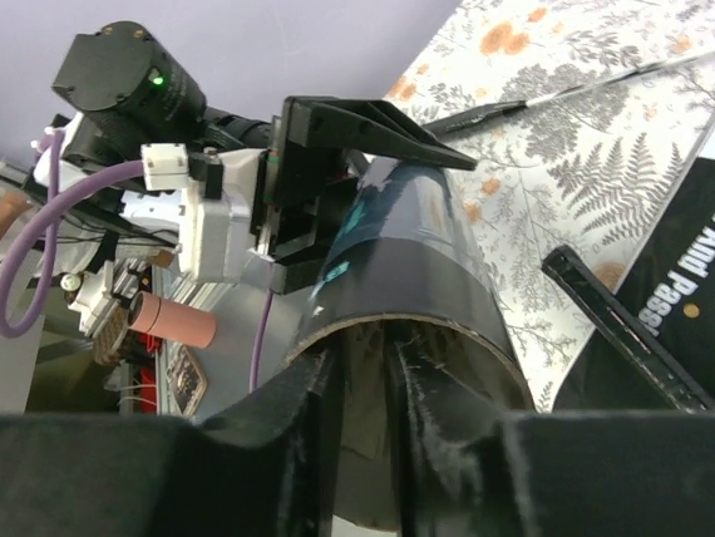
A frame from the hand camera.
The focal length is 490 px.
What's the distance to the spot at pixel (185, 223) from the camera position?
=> Roughly 23.8cm from the viewpoint.
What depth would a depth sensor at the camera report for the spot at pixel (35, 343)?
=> 239.0cm.
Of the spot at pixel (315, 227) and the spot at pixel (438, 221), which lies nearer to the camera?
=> It looks like the spot at pixel (438, 221) is nearer.
